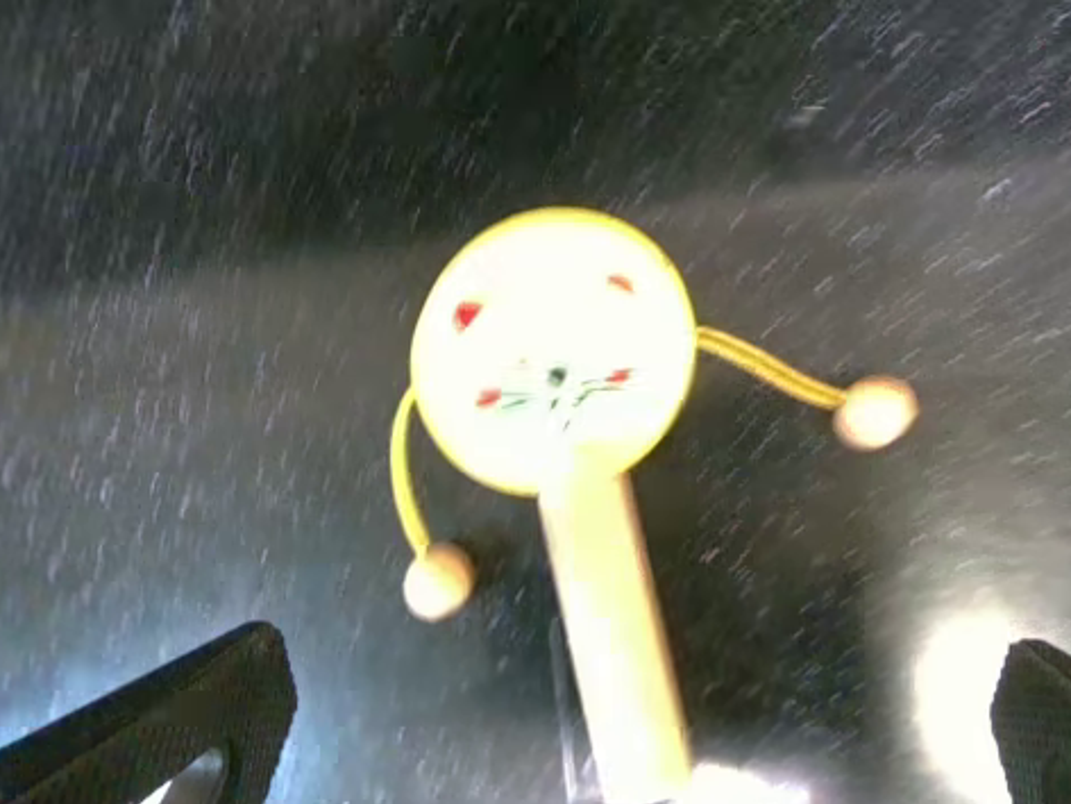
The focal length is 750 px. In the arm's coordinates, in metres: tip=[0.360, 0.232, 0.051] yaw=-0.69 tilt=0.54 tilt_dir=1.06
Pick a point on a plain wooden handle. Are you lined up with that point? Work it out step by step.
Plain wooden handle: at (588, 509)
Going straight down, the gripper lands at: (656, 616)
Offset right in the image ≈ -0.011 m
Offset up in the image ≈ 0.017 m
Image right, in the arm's axes = (cos(yaw), sin(yaw)) = (cos(-0.69), sin(-0.69)) = (0.771, -0.637)
Image up, in the arm's axes = (-sin(yaw), cos(yaw)) = (0.637, 0.771)
Move = offset right * image right + offset up * image up = -0.011 * (0.771, -0.637) + 0.017 * (0.637, 0.771) = (0.002, 0.020) m
New position = tip + move = (0.360, 0.232) + (0.002, 0.020) = (0.362, 0.252) m
Distance to move = sqrt(0.002^2 + 0.020^2) = 0.02010 m
Lined up (within 0.02 m)? 0.02010 >= 0.02, so no
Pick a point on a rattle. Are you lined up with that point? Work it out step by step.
Rattle: at (559, 341)
Going straight down, the gripper lands at: (656, 616)
Offset right in the image ≈ -0.017 m
Offset up in the image ≈ 0.043 m
Image right, in the arm's axes = (cos(yaw), sin(yaw)) = (cos(-0.69), sin(-0.69)) = (0.771, -0.637)
Image up, in the arm's axes = (-sin(yaw), cos(yaw)) = (0.637, 0.771)
Move = offset right * image right + offset up * image up = -0.017 * (0.771, -0.637) + 0.043 * (0.637, 0.771) = (0.014, 0.044) m
New position = tip + move = (0.360, 0.232) + (0.014, 0.044) = (0.374, 0.276) m
Distance to move = sqrt(0.014^2 + 0.044^2) = 0.046 m
Lined up (within 0.02 m)? 0.046 >= 0.02, so no
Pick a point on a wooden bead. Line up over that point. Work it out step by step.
Wooden bead: at (876, 416)
Going straight down, the gripper lands at: (656, 616)
Offset right in the image ≈ 0.036 m
Offset up in the image ≈ 0.032 m
Image right, in the arm's axes = (cos(yaw), sin(yaw)) = (cos(-0.69), sin(-0.69)) = (0.771, -0.637)
Image up, in the arm's axes = (-sin(yaw), cos(yaw)) = (0.637, 0.771)
Move = offset right * image right + offset up * image up = 0.036 * (0.771, -0.637) + 0.032 * (0.637, 0.771) = (0.048, 0.002) m
New position = tip + move = (0.360, 0.232) + (0.048, 0.002) = (0.408, 0.234) m
Distance to move = sqrt(0.048^2 + 0.002^2) = 0.048 m
Lined up before the move (within 0.02 m)? 0.048 >= 0.02, so no
